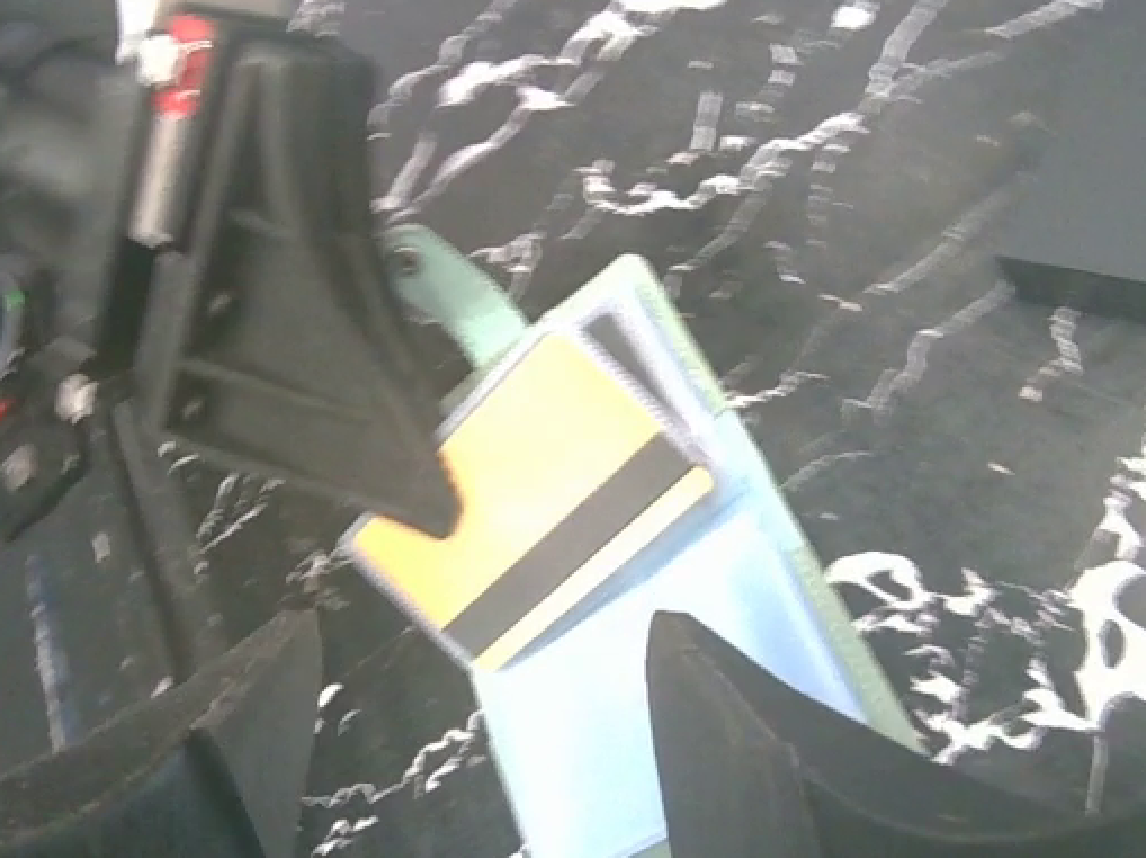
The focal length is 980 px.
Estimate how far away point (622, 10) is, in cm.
29.8
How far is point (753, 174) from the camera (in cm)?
26.3
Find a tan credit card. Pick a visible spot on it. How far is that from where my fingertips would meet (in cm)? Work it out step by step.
Where the fingertips would meet: pixel (443, 619), depth ~ 14.9 cm
Tan credit card: pixel (575, 471), depth ~ 24.7 cm
Forward = object depth - fingertip depth = 24.7 - 14.9 = 9.8 cm
Right of the fingertips ~ 2.8 cm
Down from the fingertips ~ -2.6 cm
Distance = sqrt(forward**2 + right**2 + down**2) = sqrt(9.8**2 + 2.8**2 + (-2.6)**2) = 10.5 cm
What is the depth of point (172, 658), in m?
0.37
